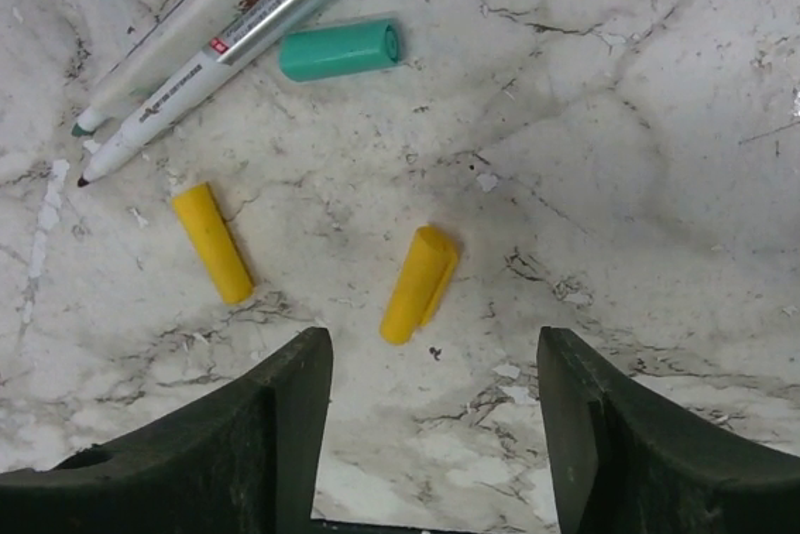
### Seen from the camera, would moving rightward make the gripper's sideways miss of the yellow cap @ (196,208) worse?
yes

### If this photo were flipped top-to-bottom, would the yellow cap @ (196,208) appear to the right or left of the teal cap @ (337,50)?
left

